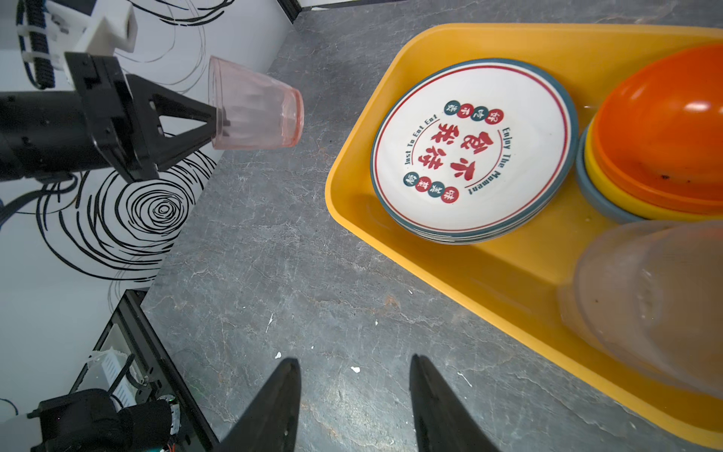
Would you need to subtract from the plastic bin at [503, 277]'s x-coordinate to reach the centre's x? yes
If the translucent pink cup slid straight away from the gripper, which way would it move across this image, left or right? left
